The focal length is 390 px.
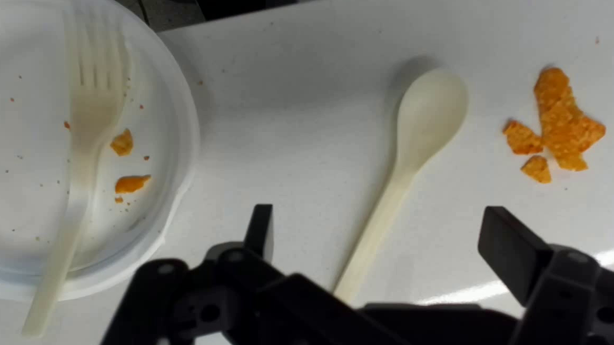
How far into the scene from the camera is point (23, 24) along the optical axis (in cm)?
18.6

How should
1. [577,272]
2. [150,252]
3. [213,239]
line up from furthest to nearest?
[213,239] > [150,252] > [577,272]

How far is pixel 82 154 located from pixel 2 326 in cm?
10.3

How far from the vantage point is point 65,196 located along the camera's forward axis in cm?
19.6

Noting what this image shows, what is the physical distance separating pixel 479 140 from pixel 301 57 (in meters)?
0.108

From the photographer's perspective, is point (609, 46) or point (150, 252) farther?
point (609, 46)

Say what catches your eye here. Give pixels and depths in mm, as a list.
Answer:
- white plate (16, 209): 195 mm
- cream fork (90, 130): 192 mm
- cream spoon (432, 110): 210 mm

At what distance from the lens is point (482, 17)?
20.9cm

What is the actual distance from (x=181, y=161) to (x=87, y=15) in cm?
8.0

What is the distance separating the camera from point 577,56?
0.710 feet

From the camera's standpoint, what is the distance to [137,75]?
0.194m

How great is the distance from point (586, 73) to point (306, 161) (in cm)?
16.3

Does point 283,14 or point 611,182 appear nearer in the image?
point 283,14

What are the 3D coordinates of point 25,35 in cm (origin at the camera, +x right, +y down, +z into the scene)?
(-13.7, -6.7, 18.8)

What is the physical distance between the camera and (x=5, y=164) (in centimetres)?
19.3

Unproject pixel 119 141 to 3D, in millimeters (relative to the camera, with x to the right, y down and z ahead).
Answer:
(-95, -16, 196)

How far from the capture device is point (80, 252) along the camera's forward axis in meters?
0.195

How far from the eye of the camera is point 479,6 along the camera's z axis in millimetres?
208
